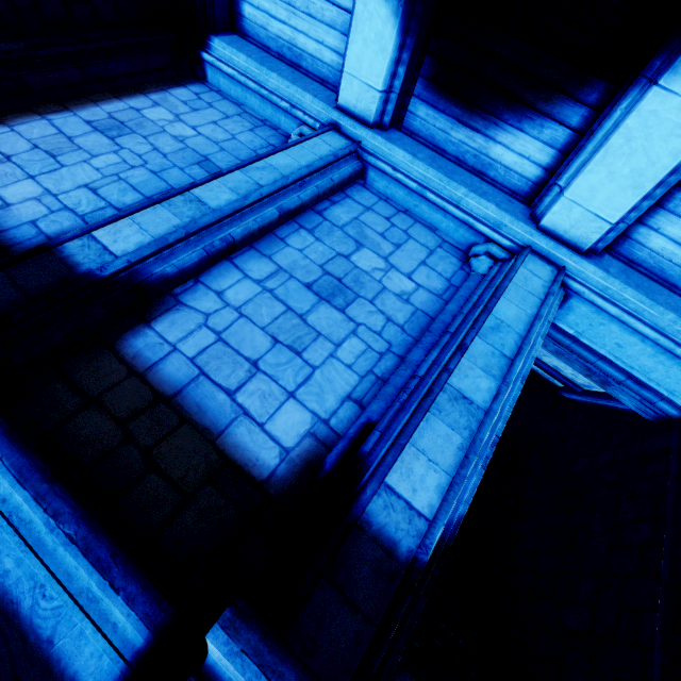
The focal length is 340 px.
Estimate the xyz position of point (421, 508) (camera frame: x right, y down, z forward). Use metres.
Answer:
(0.53, 1.09, 2.22)

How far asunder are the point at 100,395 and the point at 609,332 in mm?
5259

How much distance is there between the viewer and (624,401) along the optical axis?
489 cm

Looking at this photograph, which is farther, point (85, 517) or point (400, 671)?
point (400, 671)

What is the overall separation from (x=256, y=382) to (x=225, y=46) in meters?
5.36

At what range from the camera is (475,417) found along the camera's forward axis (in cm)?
268

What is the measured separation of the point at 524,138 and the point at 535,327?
2.40 m

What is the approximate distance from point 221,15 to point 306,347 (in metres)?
5.70

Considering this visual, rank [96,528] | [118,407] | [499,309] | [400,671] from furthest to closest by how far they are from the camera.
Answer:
1. [400,671]
2. [499,309]
3. [118,407]
4. [96,528]

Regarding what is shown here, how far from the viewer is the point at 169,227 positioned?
122 inches

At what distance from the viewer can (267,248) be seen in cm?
373

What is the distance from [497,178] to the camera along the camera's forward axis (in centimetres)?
450

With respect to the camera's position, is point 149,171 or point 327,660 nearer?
point 327,660

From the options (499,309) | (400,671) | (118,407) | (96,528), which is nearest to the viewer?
(96,528)

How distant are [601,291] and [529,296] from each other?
1.06 meters

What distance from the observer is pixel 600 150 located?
3.36 metres

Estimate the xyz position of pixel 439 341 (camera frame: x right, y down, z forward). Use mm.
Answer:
(954, 5, 3264)

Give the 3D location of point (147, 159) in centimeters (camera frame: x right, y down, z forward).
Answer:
(-233, -219, 410)

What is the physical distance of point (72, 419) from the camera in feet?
7.89

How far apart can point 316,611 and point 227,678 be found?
53 centimetres

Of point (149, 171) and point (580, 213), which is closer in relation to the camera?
point (580, 213)

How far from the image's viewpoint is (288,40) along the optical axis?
5.06 meters

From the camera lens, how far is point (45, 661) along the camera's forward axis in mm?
1645
